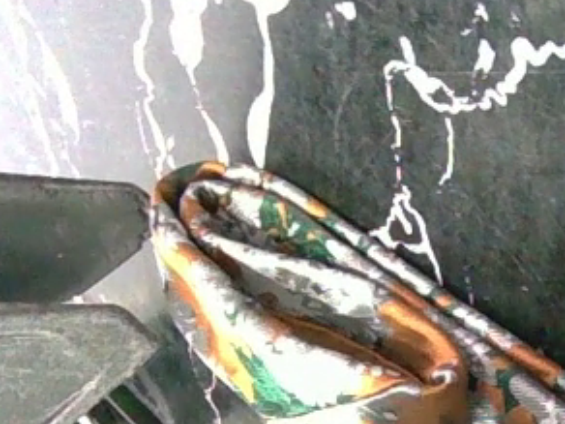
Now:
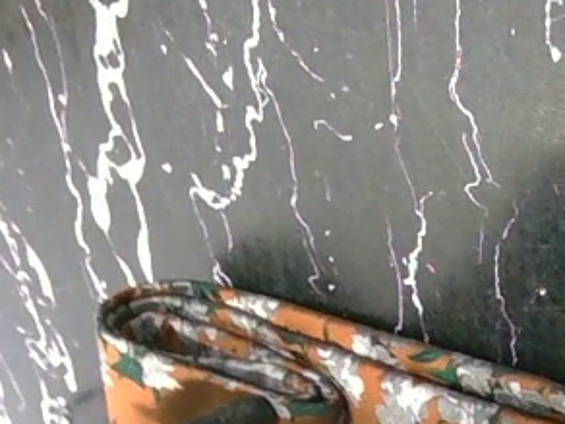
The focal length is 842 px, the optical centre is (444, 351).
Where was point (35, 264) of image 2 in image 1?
[52, 78]
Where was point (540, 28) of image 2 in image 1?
out of view
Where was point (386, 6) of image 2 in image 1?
out of view
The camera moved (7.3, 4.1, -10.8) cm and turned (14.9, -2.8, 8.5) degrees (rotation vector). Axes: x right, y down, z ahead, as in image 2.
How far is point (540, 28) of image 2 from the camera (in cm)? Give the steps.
Match in image 1: out of view, so can't triangulate
Depth ≈ 15.9 cm
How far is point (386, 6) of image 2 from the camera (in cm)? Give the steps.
Match in image 1: out of view, so can't triangulate
Depth ≈ 18.1 cm
